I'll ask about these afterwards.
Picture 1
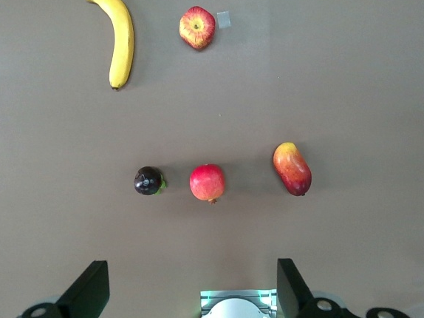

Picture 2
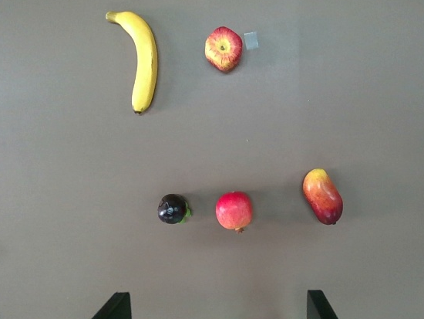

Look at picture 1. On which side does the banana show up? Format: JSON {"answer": "left"}
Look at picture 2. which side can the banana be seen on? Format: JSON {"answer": "left"}
